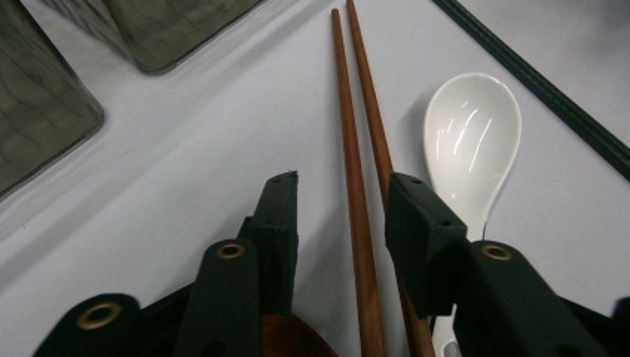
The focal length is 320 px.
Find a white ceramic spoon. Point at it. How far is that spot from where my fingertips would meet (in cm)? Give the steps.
Where the fingertips would meet: pixel (342, 199), depth ≈ 11.4 cm
White ceramic spoon: pixel (473, 115), depth ≈ 14.2 cm
Forward = object depth − fingertip depth = 14.2 − 11.4 = 2.8 cm
Right of the fingertips ≈ 6.0 cm
Down from the fingertips ≈ -3.5 cm
Total distance = √(forward² + right² + down²) = √(2.8² + 6.0² + (-3.5)²) = 7.5 cm
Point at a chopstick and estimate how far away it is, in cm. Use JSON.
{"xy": [418, 332], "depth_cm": 8.5}
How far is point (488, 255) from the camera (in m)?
0.066
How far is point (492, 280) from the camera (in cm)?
5.9
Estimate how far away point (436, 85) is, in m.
0.171
